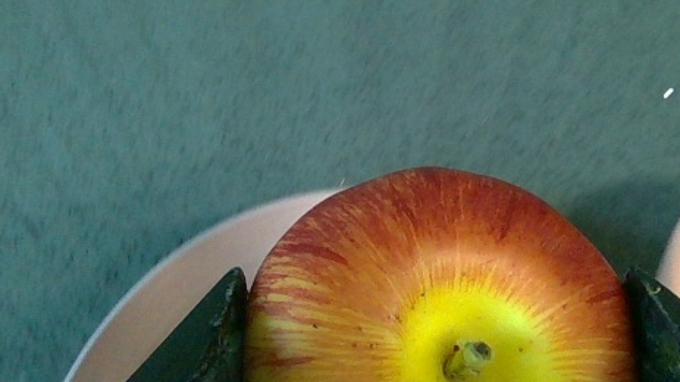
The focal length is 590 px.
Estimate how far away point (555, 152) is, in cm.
28.2
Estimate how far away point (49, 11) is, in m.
0.336
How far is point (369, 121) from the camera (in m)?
0.289
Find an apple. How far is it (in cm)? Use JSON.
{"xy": [438, 344], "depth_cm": 8.5}
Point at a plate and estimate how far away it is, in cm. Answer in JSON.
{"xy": [141, 321], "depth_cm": 19.7}
